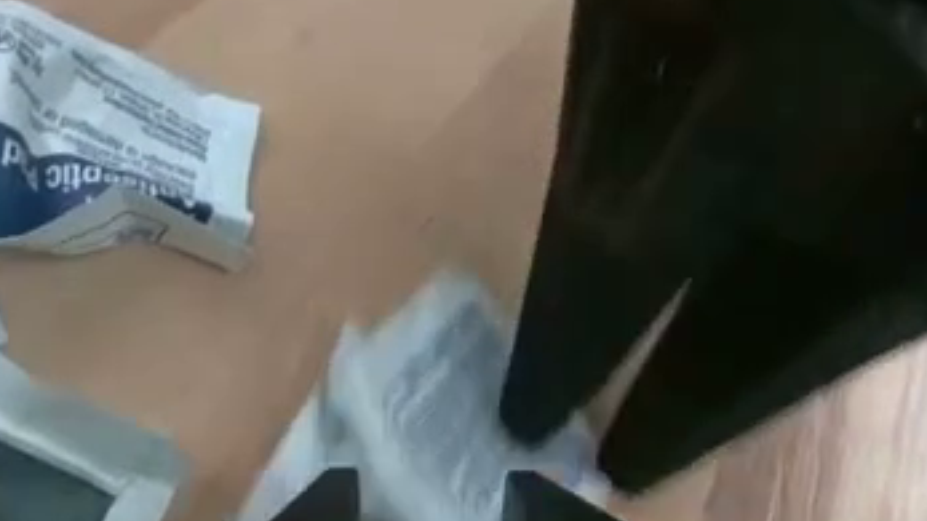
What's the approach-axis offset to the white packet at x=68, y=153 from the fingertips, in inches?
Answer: around 0.6 in
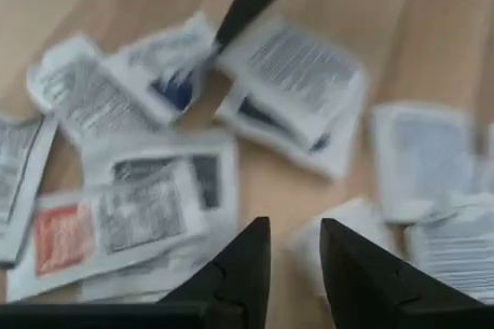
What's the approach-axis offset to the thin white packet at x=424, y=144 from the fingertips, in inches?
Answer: around 1.6 in
